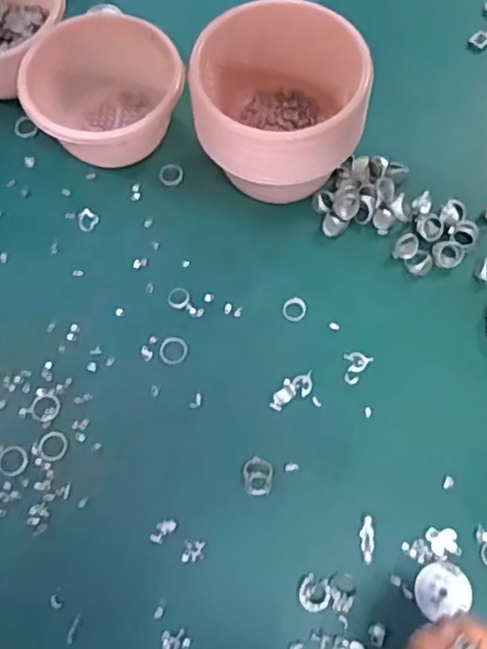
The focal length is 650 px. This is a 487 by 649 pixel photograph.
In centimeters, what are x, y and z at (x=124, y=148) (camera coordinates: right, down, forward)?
(-11.2, -16.7, 61.0)

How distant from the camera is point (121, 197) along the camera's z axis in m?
0.651

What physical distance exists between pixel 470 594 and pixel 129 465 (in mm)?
286

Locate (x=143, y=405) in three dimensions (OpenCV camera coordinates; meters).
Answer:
(-0.086, 0.069, 0.570)

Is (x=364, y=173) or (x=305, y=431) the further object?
(x=364, y=173)

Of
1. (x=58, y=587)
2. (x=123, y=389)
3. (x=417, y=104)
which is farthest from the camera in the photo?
(x=417, y=104)

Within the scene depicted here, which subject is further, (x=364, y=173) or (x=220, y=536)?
(x=364, y=173)

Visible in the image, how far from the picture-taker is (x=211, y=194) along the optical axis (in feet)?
2.116

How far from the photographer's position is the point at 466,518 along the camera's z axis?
0.526 meters

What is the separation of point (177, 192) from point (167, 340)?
159 millimetres

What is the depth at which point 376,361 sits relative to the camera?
576mm

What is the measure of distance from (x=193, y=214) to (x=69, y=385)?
0.201m

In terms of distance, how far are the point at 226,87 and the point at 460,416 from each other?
364mm

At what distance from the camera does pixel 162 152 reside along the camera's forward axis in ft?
2.164

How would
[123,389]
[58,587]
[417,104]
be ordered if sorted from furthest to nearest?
1. [417,104]
2. [123,389]
3. [58,587]

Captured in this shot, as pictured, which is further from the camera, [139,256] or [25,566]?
[139,256]

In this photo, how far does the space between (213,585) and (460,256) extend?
1.173 feet

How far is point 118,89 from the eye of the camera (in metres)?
0.685

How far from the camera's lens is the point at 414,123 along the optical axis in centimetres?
69.2

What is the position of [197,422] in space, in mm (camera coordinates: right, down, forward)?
(-39, 83, 563)

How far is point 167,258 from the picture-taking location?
0.625 metres

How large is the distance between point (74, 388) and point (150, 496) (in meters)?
0.116

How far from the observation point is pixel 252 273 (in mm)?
614
